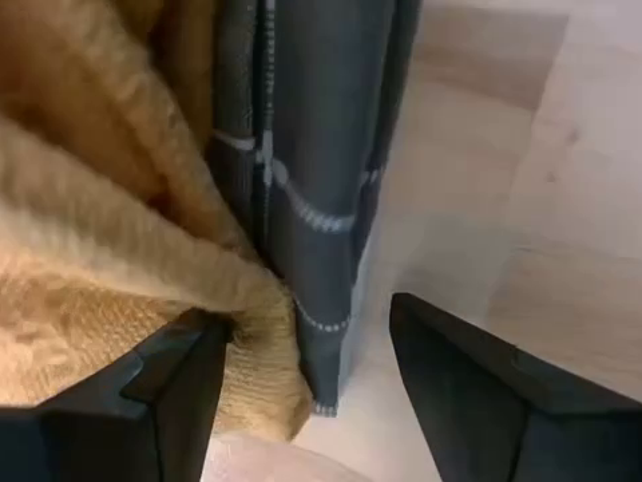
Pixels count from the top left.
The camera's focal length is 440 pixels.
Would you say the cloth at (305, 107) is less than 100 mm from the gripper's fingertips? Yes.
